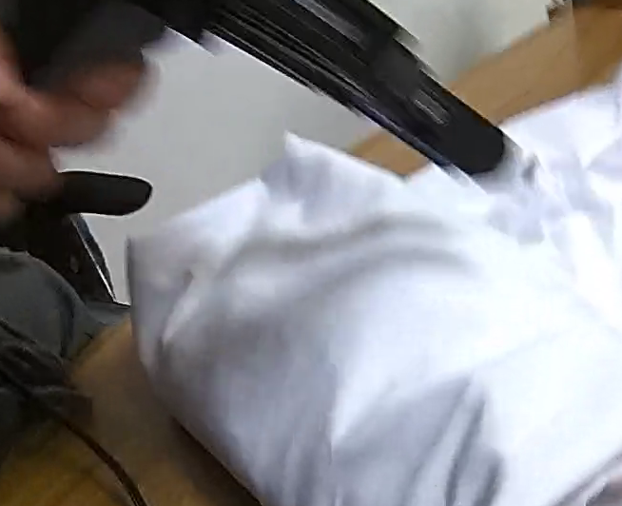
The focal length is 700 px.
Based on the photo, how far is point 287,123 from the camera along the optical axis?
1.84 meters

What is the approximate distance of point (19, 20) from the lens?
6.98 inches

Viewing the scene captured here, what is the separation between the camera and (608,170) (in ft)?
1.17

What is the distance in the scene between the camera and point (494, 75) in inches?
23.82

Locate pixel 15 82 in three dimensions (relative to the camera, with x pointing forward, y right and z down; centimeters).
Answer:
(17.7, -8.1, -4.8)

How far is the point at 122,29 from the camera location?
187mm

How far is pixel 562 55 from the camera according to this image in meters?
0.62

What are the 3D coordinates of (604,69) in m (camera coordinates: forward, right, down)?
(0.572, 0.250, -0.170)

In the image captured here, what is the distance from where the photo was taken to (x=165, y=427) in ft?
1.02

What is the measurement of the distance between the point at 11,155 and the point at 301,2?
0.09m

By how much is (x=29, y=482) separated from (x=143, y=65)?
0.21 metres

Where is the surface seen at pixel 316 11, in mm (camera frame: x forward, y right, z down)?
(177, 0, -63)

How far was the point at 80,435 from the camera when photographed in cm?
31.2

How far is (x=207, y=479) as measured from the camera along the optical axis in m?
0.28
